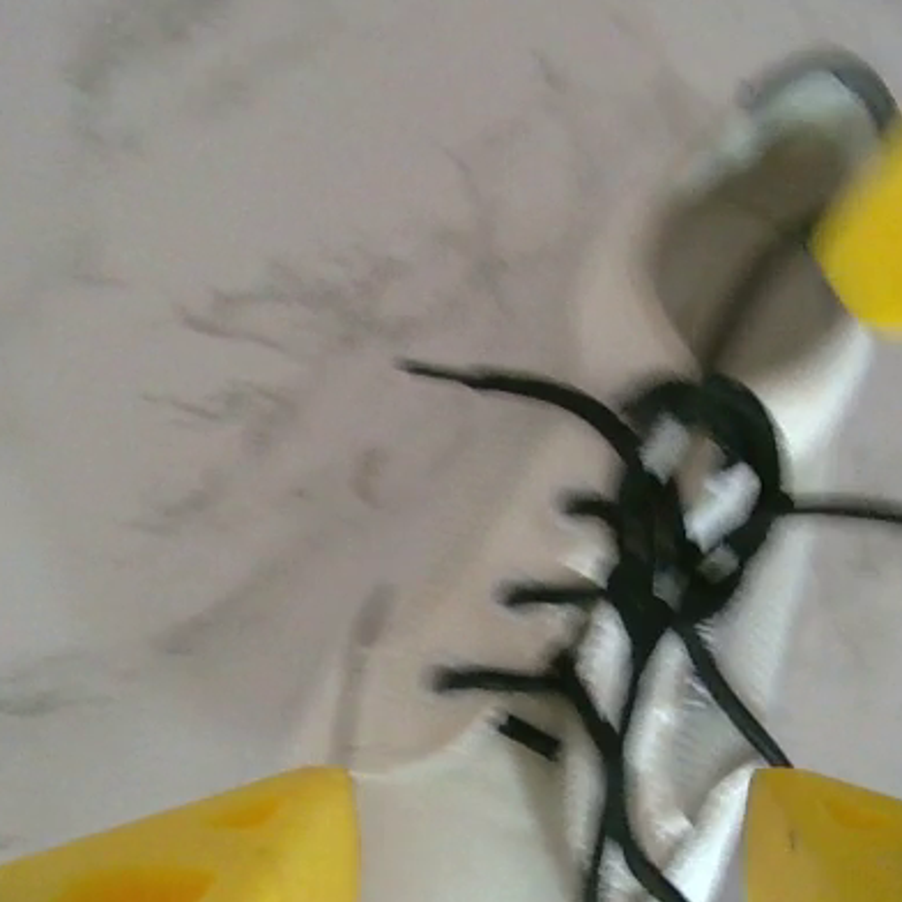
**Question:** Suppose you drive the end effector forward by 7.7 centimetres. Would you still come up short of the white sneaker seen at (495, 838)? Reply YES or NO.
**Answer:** NO

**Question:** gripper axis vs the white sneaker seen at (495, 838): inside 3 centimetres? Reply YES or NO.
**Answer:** NO

